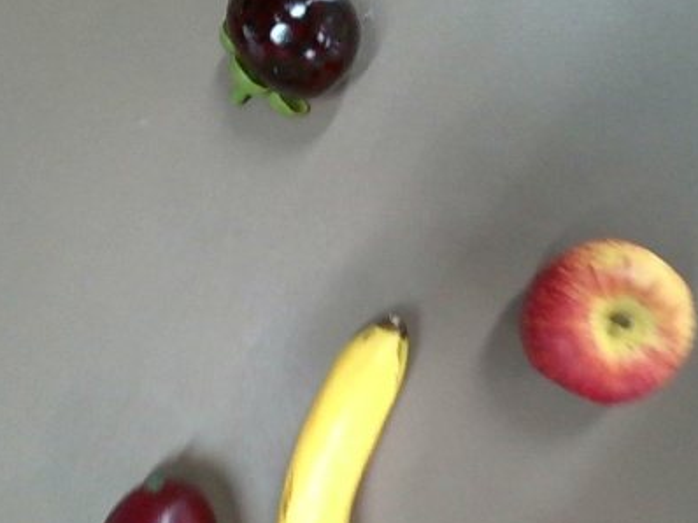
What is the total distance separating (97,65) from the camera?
366mm

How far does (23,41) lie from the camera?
369 millimetres

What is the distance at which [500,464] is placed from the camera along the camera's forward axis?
0.351 m

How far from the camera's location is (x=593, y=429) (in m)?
0.347

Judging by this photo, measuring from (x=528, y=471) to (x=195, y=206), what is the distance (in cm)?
22.5

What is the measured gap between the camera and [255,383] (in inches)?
14.18

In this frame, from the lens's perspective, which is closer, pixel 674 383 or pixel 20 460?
pixel 674 383

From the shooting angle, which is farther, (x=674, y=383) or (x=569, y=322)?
(x=674, y=383)

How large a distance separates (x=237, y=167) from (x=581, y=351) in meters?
0.194

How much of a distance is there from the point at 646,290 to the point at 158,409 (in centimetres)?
25.2

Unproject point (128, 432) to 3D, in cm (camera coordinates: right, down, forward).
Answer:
(-12.0, 9.4, 36.5)

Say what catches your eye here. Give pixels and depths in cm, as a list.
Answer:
- banana (328, 501): 32.2 cm
- apple (609, 322): 28.7 cm

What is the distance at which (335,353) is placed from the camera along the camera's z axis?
357 mm

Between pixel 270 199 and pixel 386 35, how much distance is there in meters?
0.101

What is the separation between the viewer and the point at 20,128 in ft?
1.212

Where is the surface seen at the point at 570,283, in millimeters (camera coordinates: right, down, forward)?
(95, 10, 291)

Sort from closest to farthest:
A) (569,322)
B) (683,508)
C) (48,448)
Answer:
(569,322) < (683,508) < (48,448)

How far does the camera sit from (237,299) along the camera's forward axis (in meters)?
0.361
